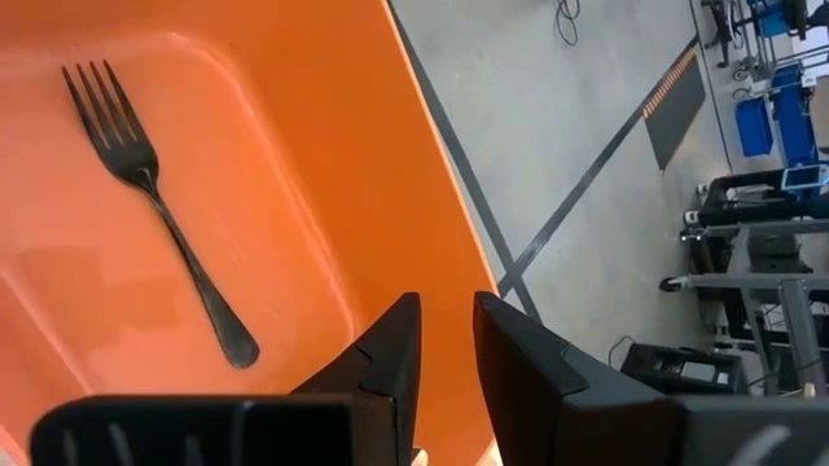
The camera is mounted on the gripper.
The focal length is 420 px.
- If someone looks at this photo as it is, which side, left or right, should they search for the black fork seen at (119, 140)?
- Left.
- If the gripper slid straight sideways into the black fork seen at (119, 140), which side of the black fork seen at (119, 140), as the camera sees it, would take the hit, left or right?
- Right.
